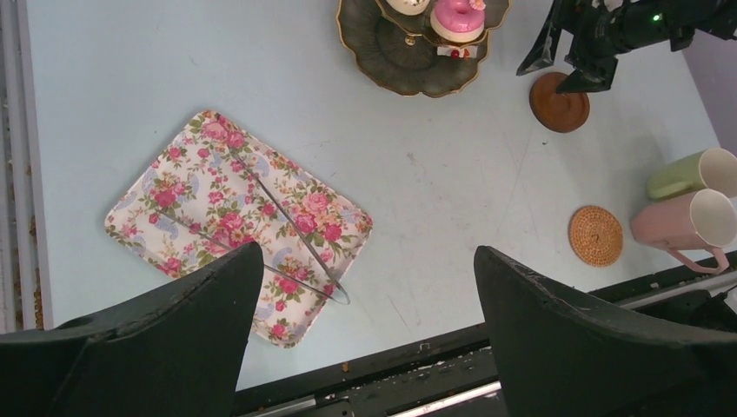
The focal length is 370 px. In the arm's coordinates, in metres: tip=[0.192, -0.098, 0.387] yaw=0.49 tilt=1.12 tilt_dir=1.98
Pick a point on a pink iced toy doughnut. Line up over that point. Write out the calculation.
Pink iced toy doughnut: pixel (451, 19)
Spot straight below the gripper: (323, 284)
Offset right in the image ~ 0.143 m
Offset up in the image ~ 0.318 m
Image right, in the arm's axes = (cos(yaw), sin(yaw)) = (cos(0.49), sin(0.49)) = (0.882, 0.471)
Image up, in the arm's axes = (-sin(yaw), cos(yaw)) = (-0.471, 0.882)
Move = offset right * image right + offset up * image up = 0.143 * (0.882, 0.471) + 0.318 * (-0.471, 0.882) = (-0.024, 0.348) m
New position = tip + move = (0.192, -0.098) + (-0.024, 0.348) = (0.168, 0.250) m
Length of the move = sqrt((-0.024)**2 + 0.348**2) = 0.349 m
Lined up before the move (within 0.02 m)? 0.349 >= 0.02, so no
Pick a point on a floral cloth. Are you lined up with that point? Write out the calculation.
Floral cloth: pixel (195, 186)
Spot straight below the gripper: (323, 284)
Offset right in the image ~ -0.177 m
Offset up in the image ~ 0.131 m
Image right, in the arm's axes = (cos(yaw), sin(yaw)) = (cos(0.49), sin(0.49)) = (0.882, 0.471)
Image up, in the arm's axes = (-sin(yaw), cos(yaw)) = (-0.471, 0.882)
Move = offset right * image right + offset up * image up = -0.177 * (0.882, 0.471) + 0.131 * (-0.471, 0.882) = (-0.218, 0.032) m
New position = tip + move = (0.192, -0.098) + (-0.218, 0.032) = (-0.026, -0.066) m
Length of the move = sqrt((-0.218)**2 + 0.032**2) = 0.220 m
Lined up (within 0.02 m)? 0.220 >= 0.02, so no
